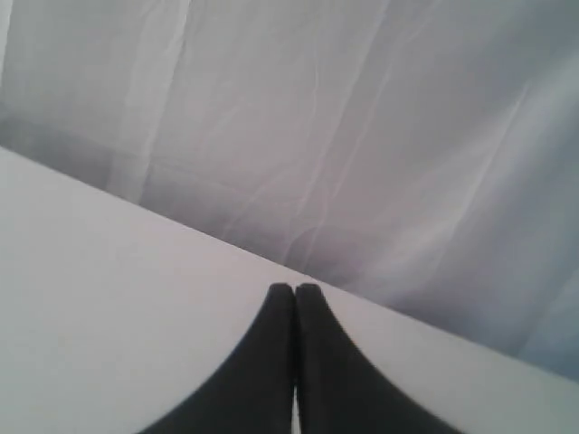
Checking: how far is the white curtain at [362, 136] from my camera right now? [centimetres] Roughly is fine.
73 centimetres

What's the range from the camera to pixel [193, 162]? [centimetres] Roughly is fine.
78 centimetres

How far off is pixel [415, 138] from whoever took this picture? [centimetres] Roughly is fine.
72 centimetres

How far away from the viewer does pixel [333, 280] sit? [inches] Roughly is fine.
33 inches

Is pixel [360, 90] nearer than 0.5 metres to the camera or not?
no

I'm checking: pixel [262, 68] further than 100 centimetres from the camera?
no

